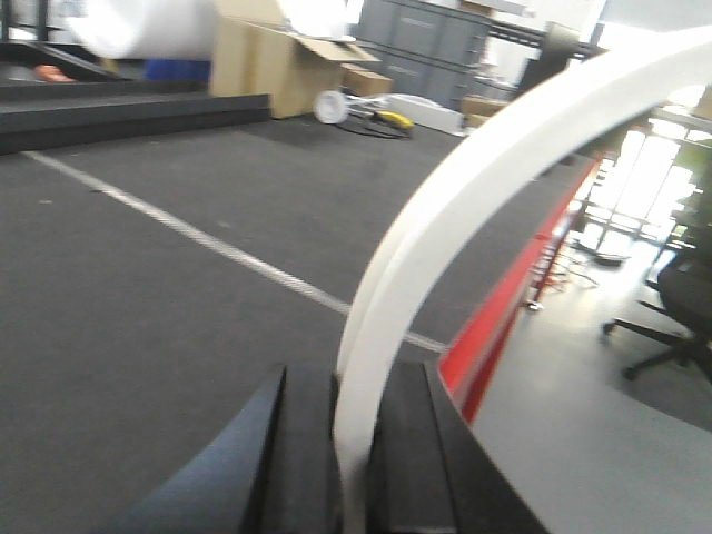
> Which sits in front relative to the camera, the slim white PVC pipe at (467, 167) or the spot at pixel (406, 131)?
The slim white PVC pipe at (467, 167)
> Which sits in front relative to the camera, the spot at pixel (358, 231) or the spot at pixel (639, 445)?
The spot at pixel (358, 231)
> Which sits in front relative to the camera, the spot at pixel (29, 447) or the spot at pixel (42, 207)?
The spot at pixel (29, 447)
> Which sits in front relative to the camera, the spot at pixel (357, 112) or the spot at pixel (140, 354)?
The spot at pixel (140, 354)
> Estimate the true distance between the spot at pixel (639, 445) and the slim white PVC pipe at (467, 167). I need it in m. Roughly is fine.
2.13 m
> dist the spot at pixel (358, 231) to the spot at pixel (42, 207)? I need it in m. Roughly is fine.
0.54 m
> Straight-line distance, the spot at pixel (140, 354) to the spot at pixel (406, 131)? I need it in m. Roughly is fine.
1.48 m
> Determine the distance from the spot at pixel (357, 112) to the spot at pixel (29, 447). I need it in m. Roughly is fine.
1.72 m
